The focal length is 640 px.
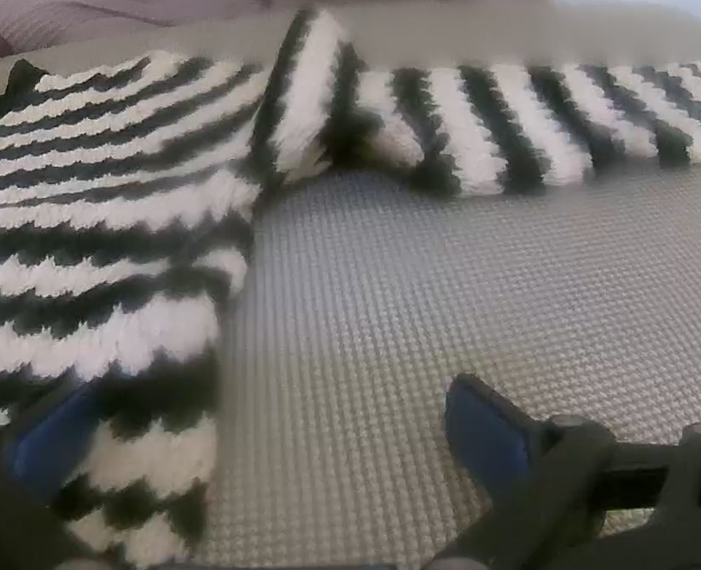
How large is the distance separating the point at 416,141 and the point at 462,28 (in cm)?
22.2

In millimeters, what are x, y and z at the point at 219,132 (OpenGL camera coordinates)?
(-62, 72, -291)

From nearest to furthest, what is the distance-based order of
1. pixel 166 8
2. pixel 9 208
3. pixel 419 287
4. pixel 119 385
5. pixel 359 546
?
pixel 359 546 → pixel 119 385 → pixel 419 287 → pixel 9 208 → pixel 166 8

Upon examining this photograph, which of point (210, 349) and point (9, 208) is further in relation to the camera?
point (9, 208)

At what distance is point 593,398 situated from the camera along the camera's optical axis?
0.159m

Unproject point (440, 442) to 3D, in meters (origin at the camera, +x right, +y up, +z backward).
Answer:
(0.023, -0.039, -0.153)

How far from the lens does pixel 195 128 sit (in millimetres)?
297

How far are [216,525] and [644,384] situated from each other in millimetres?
117

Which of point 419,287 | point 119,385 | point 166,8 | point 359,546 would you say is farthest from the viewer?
point 166,8

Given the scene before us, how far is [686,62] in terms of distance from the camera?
1.219 ft

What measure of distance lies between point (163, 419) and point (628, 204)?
0.606 feet

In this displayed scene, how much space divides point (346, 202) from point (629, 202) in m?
0.113

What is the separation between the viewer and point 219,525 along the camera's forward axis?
0.448ft

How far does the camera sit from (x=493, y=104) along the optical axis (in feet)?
0.992

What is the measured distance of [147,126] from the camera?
0.990ft

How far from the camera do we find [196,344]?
170mm

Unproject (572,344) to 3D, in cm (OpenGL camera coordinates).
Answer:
(6.4, -1.8, -17.6)

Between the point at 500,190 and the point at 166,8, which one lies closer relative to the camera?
the point at 500,190

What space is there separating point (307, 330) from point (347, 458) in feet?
0.158

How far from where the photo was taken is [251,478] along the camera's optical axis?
0.482 ft

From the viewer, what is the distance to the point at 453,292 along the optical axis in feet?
0.648

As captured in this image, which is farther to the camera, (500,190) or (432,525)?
(500,190)
